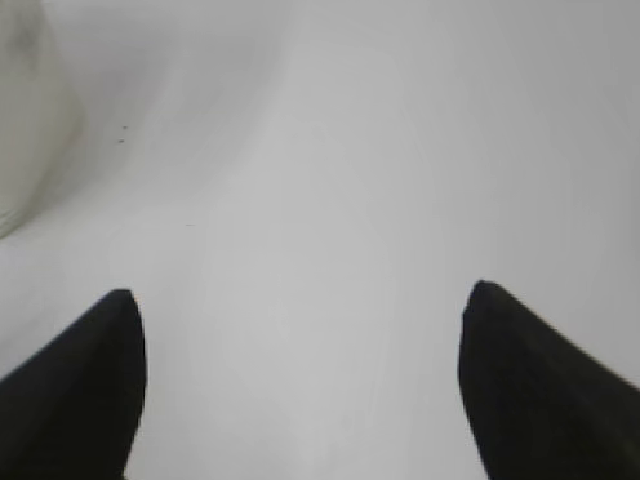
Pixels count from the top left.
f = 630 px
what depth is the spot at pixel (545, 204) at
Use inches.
15.2 in
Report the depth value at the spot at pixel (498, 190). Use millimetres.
392 mm
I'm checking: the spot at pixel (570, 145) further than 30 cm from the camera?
Yes
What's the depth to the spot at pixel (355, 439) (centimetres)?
31.7 cm
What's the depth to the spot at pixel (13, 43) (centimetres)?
32.3 cm
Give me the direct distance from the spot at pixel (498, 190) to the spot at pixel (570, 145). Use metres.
0.063 m
